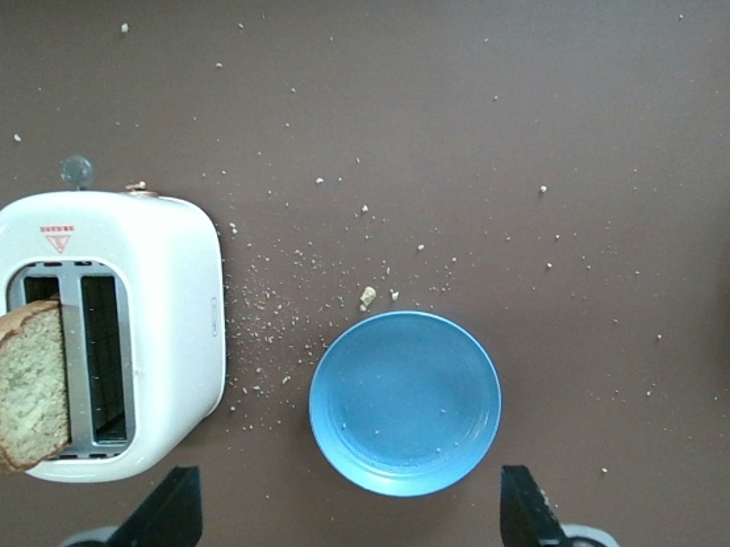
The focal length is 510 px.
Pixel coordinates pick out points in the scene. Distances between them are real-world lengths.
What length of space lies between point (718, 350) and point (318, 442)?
1.446 feet

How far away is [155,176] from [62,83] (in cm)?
12.8

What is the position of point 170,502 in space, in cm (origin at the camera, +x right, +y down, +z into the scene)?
(-4.9, 5.8, 12.8)

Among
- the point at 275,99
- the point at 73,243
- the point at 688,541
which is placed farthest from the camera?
the point at 688,541

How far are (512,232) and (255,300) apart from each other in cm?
27.6

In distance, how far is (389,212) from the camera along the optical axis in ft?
1.726

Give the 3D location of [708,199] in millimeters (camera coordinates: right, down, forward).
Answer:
(361, -78, 520)

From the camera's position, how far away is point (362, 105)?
518mm

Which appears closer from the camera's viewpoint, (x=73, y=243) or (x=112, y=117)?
(x=73, y=243)

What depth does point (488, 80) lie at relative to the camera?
51.4 centimetres

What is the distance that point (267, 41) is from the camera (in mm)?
514

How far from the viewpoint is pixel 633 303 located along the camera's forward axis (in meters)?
0.530

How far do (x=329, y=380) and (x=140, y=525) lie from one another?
41.6cm

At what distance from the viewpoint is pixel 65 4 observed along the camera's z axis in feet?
1.684

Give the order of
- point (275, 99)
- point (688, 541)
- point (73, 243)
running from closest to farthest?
point (73, 243) < point (275, 99) < point (688, 541)

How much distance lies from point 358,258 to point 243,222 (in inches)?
4.83

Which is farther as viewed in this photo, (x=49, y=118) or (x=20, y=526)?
(x=20, y=526)

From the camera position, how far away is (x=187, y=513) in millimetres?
141

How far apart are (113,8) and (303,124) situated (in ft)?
0.707

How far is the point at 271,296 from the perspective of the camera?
0.535 meters

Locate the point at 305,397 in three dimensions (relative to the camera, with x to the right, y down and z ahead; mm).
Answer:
(-63, 133, 544)

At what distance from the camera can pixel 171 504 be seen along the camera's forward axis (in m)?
0.129
